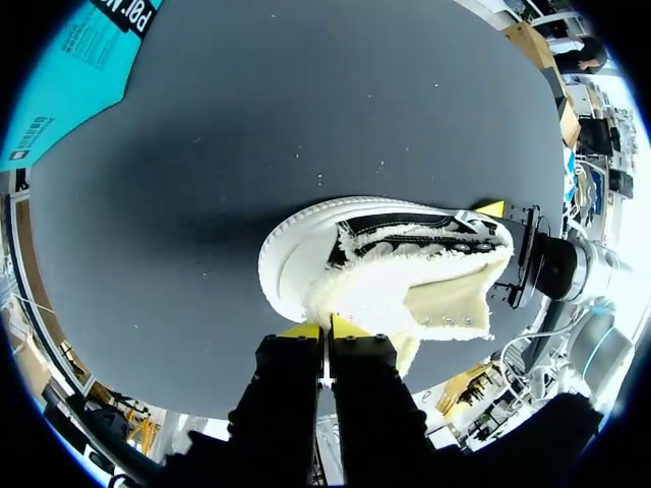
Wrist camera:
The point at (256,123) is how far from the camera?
15.1 cm.
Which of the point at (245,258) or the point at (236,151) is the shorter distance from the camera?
The point at (236,151).
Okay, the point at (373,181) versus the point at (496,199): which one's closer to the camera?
The point at (373,181).
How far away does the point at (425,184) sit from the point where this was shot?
19.1 cm.
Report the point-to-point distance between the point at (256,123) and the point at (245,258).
11.5 cm.
